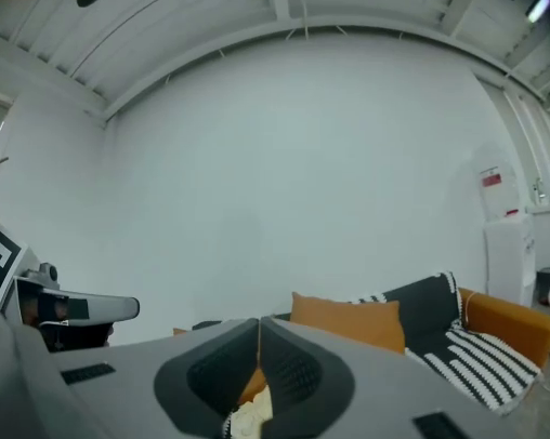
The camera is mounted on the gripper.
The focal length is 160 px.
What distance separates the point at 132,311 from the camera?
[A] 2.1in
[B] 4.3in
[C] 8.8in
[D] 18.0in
[B]
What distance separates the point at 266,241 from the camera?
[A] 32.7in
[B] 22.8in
[A]
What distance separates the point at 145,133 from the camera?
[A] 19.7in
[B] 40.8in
[B]
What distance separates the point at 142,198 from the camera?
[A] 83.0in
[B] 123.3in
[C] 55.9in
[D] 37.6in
[D]
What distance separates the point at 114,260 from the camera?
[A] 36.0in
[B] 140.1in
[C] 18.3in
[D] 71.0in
[A]
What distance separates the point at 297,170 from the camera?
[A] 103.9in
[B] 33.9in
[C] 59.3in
[B]
